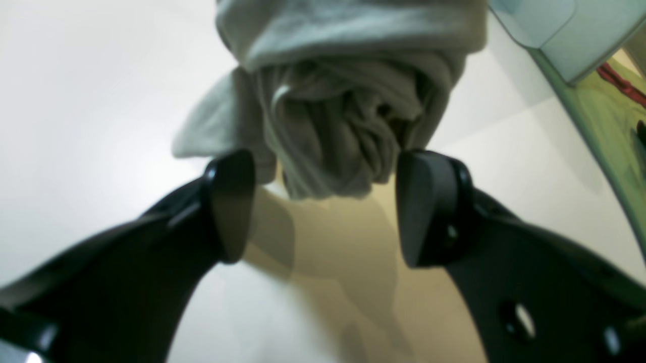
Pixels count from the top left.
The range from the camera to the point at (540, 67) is 54.5 cm.
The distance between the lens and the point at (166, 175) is 20.9 cm.
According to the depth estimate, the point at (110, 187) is 19.4 cm from the camera.
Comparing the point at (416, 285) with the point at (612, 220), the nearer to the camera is the point at (416, 285).
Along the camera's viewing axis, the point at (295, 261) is 20.5 cm out.
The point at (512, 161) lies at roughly 36.6 cm from the camera.
